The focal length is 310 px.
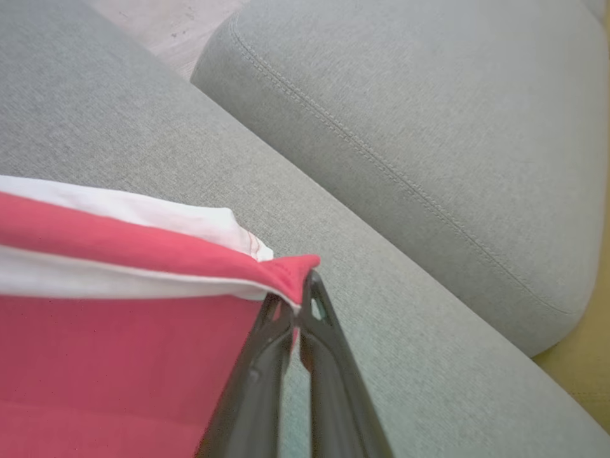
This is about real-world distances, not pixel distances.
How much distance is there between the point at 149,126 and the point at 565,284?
17.20 inches

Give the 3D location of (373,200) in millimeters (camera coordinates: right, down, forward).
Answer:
(70, -28, 325)

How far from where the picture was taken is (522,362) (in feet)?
0.82

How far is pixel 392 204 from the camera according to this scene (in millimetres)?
326

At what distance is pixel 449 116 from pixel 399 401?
0.33 m

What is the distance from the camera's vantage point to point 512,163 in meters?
0.39

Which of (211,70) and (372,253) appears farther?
(211,70)

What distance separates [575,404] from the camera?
0.26 metres

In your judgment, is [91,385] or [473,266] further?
[473,266]

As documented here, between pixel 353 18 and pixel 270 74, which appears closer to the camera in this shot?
pixel 270 74

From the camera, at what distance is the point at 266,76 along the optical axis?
0.34m

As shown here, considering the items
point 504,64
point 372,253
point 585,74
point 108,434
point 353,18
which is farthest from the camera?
point 585,74

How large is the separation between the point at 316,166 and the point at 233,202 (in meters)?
0.14

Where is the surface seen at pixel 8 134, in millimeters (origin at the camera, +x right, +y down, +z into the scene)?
(-167, -54, 169)

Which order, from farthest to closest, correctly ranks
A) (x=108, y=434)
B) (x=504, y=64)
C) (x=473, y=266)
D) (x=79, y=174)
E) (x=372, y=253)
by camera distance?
(x=504, y=64)
(x=473, y=266)
(x=372, y=253)
(x=79, y=174)
(x=108, y=434)

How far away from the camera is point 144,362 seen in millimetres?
151

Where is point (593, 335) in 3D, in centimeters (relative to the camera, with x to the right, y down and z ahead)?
(35.4, 13.0, 37.7)

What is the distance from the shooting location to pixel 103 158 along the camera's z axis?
0.18 metres

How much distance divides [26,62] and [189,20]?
833 mm

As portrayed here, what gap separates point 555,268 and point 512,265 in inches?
2.40

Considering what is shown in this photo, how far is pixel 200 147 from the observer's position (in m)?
0.22

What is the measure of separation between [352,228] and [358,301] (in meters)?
0.06

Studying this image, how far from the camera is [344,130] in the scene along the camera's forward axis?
0.33 meters
